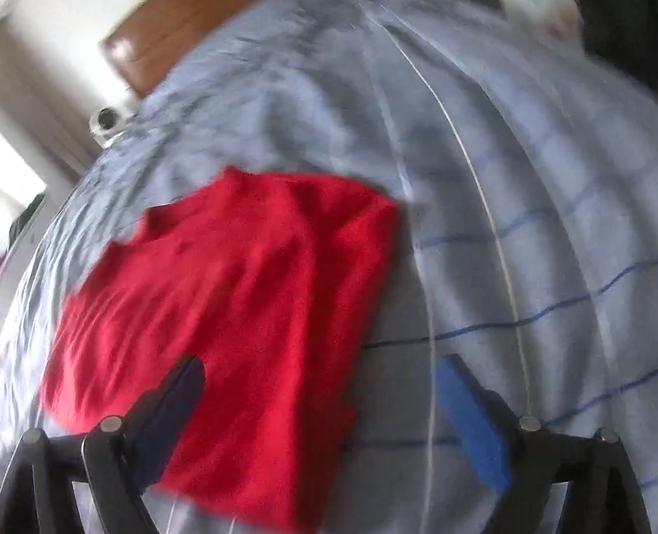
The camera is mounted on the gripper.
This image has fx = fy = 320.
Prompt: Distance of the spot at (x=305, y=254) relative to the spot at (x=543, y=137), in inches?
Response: 6.8 in.

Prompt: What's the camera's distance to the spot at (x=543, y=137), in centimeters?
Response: 15.5 cm.

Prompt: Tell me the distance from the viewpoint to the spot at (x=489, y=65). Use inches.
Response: 8.5 in.

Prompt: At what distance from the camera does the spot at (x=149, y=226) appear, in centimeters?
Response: 29.8 cm.

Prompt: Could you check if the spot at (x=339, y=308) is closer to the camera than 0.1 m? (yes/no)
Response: No.

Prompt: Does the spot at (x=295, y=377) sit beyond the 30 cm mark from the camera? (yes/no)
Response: No.

